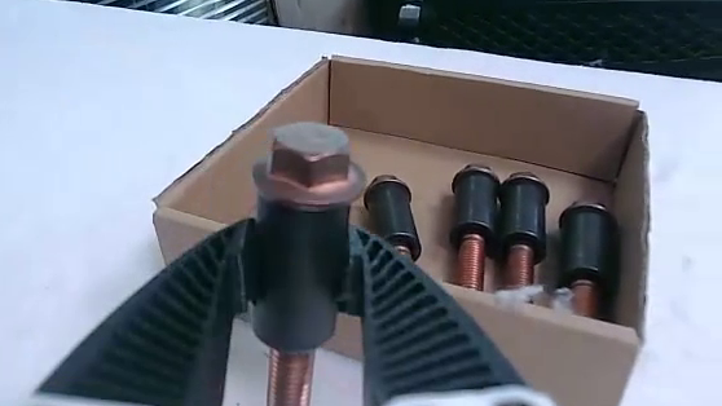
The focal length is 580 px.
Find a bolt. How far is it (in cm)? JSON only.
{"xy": [476, 184], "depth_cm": 24.4}
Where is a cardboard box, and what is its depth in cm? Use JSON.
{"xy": [418, 124], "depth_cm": 30.5}
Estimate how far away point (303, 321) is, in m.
0.121
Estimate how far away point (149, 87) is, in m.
0.417
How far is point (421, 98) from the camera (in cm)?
29.6
